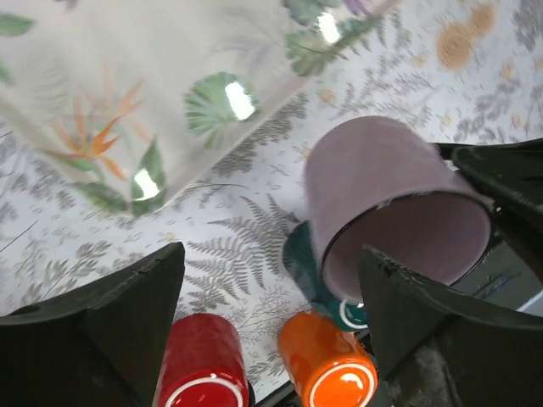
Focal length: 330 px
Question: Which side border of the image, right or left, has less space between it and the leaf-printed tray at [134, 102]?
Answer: Left.

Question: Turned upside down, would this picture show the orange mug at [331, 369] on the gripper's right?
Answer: No.

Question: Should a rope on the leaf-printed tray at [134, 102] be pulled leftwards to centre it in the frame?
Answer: No.

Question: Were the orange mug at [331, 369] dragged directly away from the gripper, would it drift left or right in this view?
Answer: Right.

